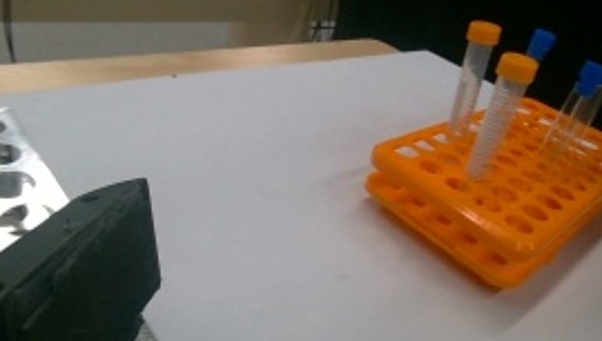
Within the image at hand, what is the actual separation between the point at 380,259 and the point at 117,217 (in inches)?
9.61

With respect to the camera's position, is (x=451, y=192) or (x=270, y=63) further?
(x=270, y=63)

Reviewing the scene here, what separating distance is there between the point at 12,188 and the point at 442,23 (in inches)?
55.09

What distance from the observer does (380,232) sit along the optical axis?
0.327 metres

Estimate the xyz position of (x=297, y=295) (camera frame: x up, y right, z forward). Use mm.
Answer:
(-69, -1, 267)

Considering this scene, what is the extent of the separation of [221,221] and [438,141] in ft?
0.539

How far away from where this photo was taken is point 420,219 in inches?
12.31

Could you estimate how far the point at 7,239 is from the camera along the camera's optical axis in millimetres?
169

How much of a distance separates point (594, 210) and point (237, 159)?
26.7 cm

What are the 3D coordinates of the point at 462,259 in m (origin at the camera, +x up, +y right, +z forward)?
(-0.055, 0.100, 0.290)

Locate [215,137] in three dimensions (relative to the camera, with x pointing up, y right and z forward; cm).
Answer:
(2.6, -6.7, 39.6)

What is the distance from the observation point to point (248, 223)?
312 mm

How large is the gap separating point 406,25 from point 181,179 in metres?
1.348

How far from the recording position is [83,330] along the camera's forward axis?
0.227 ft

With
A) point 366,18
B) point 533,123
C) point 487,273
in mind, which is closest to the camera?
point 487,273

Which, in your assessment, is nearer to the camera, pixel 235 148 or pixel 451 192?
pixel 451 192

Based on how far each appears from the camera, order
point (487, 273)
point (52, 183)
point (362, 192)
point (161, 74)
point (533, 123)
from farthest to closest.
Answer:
point (161, 74)
point (533, 123)
point (362, 192)
point (487, 273)
point (52, 183)

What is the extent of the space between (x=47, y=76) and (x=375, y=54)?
0.427m

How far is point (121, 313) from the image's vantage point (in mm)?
78

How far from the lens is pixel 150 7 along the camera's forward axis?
165.4cm

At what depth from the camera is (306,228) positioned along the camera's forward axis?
0.318 meters

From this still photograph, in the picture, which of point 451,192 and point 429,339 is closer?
point 429,339

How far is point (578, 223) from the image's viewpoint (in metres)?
0.304
